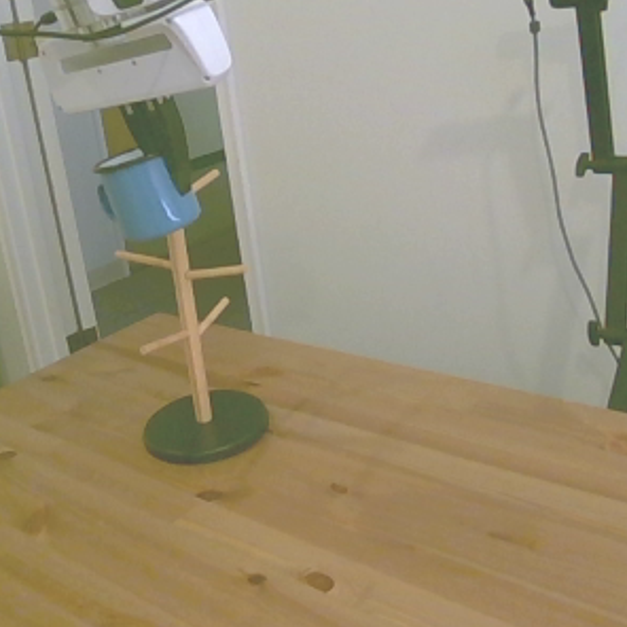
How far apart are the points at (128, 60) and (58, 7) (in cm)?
7.2
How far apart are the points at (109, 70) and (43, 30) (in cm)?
9.2
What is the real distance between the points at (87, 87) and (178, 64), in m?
0.117
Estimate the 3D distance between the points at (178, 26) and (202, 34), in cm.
2.1
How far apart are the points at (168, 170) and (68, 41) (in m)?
0.147
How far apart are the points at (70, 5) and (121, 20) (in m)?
0.044
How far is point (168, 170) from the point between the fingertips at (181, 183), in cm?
2.2
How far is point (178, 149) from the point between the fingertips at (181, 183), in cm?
3.7
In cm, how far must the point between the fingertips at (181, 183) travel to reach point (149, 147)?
4.7
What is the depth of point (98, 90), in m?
0.773
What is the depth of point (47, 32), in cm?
79.0
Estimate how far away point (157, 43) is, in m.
0.712
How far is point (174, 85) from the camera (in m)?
0.723
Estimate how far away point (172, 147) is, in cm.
77.5
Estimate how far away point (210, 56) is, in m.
0.697
